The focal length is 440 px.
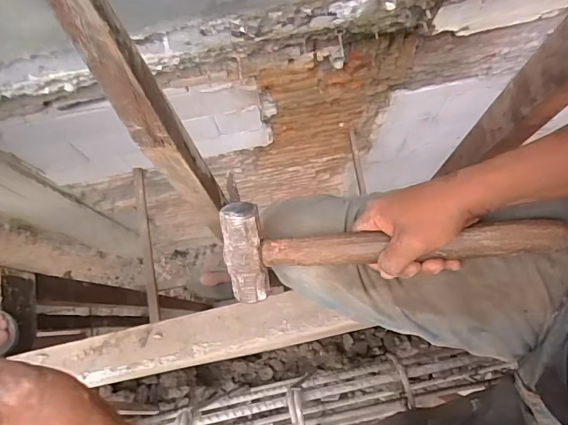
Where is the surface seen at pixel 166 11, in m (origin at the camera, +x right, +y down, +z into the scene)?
(-0.309, -0.532, 1.171)

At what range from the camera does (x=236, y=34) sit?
1.306m

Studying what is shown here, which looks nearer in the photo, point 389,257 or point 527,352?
point 389,257

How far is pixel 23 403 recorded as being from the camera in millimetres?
275

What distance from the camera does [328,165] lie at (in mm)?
2663

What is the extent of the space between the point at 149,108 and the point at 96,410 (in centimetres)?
30.7

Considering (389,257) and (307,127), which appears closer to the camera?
(389,257)

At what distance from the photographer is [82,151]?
1892 millimetres

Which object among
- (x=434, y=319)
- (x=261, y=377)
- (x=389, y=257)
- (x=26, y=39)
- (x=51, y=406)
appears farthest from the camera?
(x=26, y=39)

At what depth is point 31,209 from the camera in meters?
2.386

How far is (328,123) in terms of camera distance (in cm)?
215.4

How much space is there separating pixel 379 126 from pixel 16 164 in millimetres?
1672

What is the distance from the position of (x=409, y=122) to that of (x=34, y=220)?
2.149 m

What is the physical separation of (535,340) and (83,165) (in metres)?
1.981

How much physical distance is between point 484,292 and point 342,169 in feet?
7.835

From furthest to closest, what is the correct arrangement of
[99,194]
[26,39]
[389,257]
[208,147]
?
[99,194] > [208,147] > [26,39] > [389,257]

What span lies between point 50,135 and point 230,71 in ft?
2.541

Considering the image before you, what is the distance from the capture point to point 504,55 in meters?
1.759

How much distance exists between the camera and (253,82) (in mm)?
1632

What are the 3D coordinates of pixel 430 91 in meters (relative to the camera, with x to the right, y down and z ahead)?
(0.674, -0.556, 2.003)

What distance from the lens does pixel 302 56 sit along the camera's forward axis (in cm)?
152.0

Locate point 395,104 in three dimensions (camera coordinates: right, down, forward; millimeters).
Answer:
(527, -508, 2057)

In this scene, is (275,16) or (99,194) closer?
(275,16)
